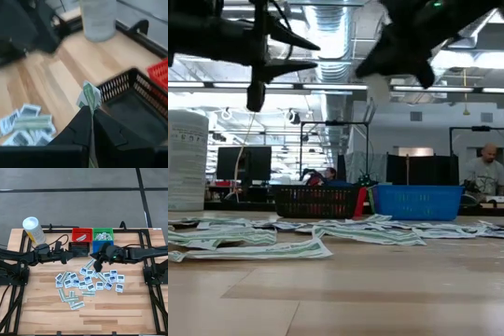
the surface at (62, 57) distance from lens: 50 cm.
lens-to-surface at (89, 75) distance: 43 cm.
the surface at (103, 122) distance from viewpoint: 8 cm.
the surface at (124, 51) vs the surface at (111, 164) closest: The surface at (111, 164).
the surface at (102, 9) depth estimate: 45 cm.
